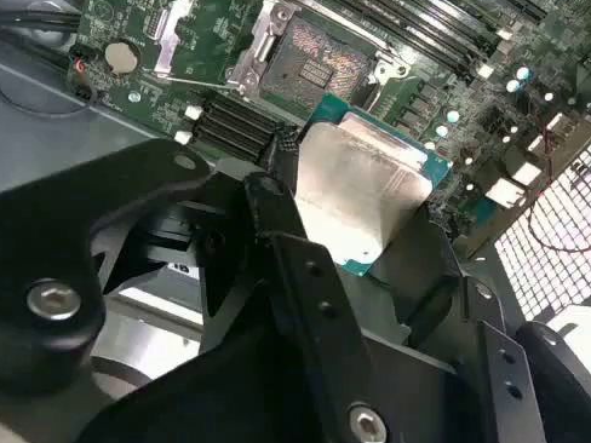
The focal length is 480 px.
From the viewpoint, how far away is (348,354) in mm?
73

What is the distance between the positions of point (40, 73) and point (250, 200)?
288 millimetres

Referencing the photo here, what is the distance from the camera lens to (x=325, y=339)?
0.073 m

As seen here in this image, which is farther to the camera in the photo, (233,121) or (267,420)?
(233,121)

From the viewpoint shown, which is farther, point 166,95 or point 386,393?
point 166,95

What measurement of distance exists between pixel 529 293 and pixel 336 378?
0.842ft

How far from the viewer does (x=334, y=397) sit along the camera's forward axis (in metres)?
0.064

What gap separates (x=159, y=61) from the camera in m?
0.264

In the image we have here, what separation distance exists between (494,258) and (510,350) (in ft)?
0.828

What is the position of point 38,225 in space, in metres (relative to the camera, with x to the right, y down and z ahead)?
(-0.037, 0.001, 0.071)

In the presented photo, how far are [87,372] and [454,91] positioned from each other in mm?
296

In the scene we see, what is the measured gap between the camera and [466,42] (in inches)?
11.31

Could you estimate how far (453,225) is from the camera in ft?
1.194

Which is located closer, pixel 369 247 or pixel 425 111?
pixel 369 247

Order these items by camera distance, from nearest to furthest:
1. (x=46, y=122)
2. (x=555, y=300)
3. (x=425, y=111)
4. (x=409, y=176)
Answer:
(x=409, y=176) → (x=555, y=300) → (x=46, y=122) → (x=425, y=111)

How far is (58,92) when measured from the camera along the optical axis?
1.054ft

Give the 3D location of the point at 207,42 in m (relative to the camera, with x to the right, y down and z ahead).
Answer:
(-0.055, -0.112, 0.302)

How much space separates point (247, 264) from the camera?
9.8 cm

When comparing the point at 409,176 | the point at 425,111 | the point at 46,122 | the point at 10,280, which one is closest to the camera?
the point at 10,280

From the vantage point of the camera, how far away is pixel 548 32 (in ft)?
0.926

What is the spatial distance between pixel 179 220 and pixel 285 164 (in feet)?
0.121

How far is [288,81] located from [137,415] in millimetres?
275

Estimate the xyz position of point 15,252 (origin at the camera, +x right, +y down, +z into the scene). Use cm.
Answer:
(-3.7, 0.4, 6.6)
